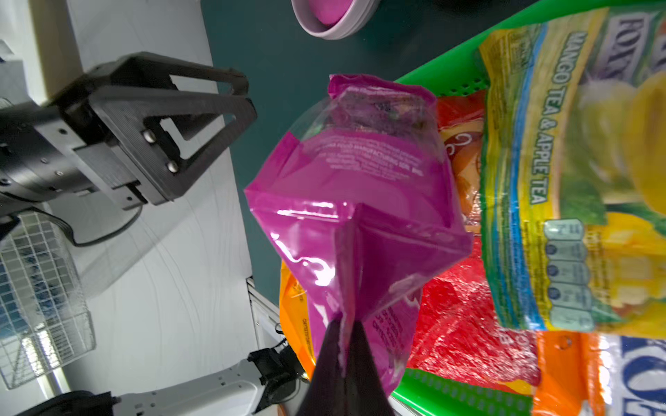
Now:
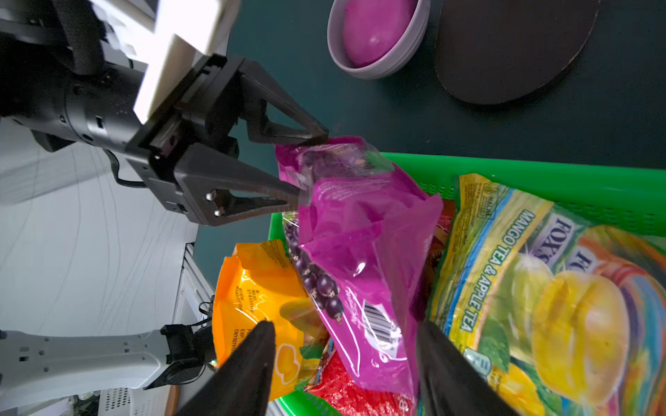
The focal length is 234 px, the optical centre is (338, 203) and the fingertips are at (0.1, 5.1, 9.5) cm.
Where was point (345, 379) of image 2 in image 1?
[430, 340]
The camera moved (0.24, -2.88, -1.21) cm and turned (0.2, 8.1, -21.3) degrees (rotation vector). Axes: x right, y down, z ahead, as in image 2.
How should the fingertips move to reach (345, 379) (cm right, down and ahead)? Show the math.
Same point in image 1: (430, 340)
Lens distortion: small, but non-square pixels can throw off triangulation
Depth ≈ 19.3 cm
Right of the camera ≈ 0.6 cm
Down from the camera ≈ 13.6 cm
From the fingertips = (right, down, depth) - fingertips = (0.6, 13.6, 19.3) - (0.1, 5.1, 9.5) = (0.5, 8.5, 9.8) cm
Would closing now pinch that exact spot? no
